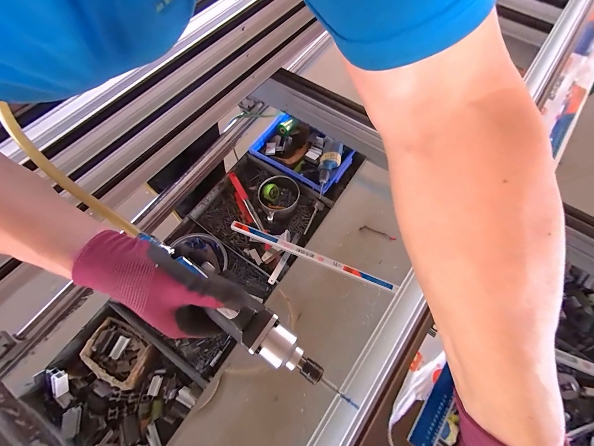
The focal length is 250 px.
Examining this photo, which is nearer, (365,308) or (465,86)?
(465,86)

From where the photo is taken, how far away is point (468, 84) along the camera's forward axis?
14.5cm

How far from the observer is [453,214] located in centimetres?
16.4

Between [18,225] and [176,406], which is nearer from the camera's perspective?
[18,225]

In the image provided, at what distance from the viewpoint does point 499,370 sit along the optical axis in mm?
164

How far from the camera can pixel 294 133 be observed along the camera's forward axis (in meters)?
1.05

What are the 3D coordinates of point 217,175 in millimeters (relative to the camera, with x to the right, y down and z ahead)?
(-333, -200, 1066)

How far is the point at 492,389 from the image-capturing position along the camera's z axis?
0.553 feet

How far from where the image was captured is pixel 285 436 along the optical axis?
121.8 centimetres

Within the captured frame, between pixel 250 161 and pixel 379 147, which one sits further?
pixel 250 161

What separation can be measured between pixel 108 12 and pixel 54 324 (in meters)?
0.77

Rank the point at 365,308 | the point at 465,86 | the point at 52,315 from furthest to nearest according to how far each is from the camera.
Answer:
the point at 365,308 > the point at 52,315 > the point at 465,86

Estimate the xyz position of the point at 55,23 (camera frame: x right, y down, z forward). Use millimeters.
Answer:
(-173, -143, 182)

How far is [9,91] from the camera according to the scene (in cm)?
24.3

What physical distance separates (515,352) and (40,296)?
1827 millimetres

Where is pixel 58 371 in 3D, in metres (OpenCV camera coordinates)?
(-0.651, 0.405, 0.694)

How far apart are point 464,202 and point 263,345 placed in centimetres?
22.8

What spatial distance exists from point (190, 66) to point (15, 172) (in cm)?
45.1

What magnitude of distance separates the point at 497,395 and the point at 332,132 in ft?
2.39

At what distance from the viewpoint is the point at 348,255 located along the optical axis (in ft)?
4.97

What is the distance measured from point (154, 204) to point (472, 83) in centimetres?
78.3

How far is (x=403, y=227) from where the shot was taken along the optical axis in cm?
20.6

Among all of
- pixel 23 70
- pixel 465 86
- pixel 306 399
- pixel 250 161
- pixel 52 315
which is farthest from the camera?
pixel 306 399
